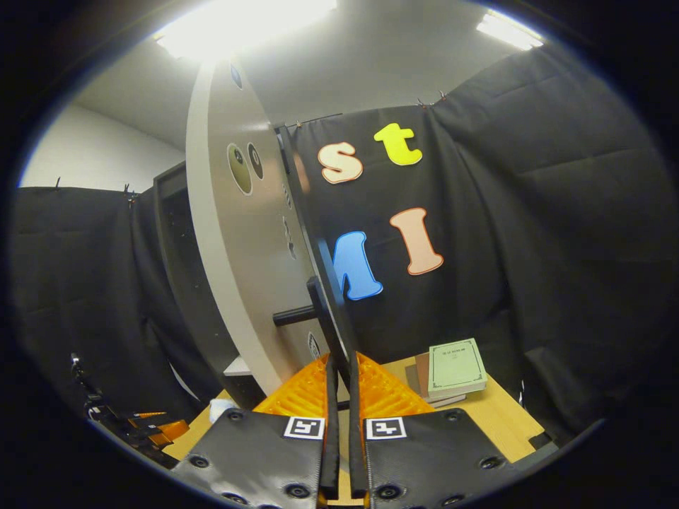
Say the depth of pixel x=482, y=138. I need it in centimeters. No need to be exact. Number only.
70
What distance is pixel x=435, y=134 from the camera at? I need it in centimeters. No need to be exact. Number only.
92
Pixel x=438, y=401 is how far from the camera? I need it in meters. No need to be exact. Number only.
0.50
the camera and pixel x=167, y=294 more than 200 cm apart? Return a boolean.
false
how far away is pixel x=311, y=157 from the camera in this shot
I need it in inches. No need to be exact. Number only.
36
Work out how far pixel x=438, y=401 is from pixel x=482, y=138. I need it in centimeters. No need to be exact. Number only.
113
